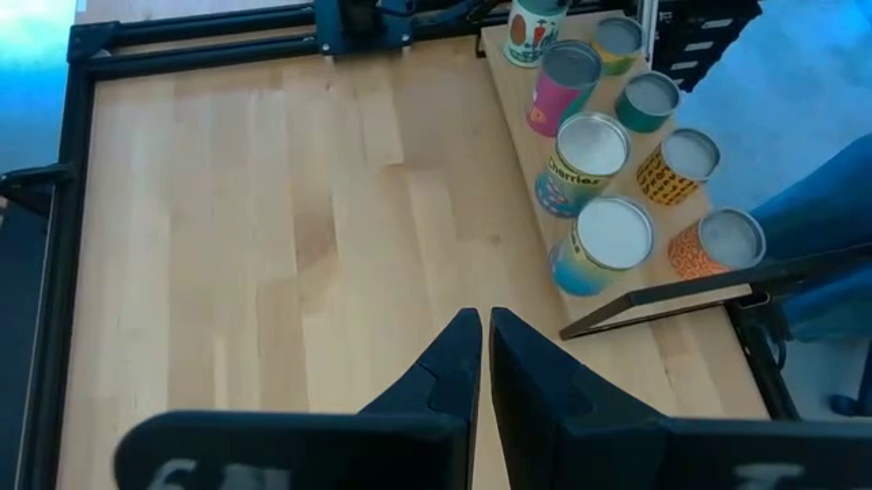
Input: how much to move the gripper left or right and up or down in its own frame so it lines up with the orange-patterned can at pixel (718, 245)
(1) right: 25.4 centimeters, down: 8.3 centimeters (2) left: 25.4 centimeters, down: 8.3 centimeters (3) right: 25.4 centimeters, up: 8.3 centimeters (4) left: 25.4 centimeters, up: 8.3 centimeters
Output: 1
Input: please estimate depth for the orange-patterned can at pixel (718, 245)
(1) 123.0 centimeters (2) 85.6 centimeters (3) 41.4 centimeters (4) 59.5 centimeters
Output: 3
